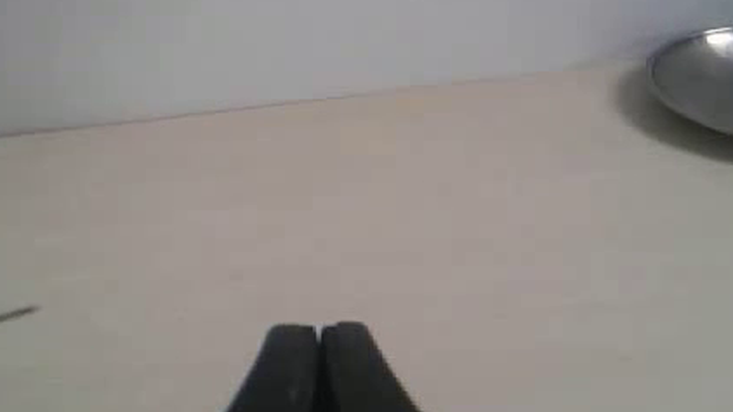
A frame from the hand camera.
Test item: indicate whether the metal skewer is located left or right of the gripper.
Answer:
left
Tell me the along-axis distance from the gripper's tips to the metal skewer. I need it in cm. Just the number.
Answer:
32.4
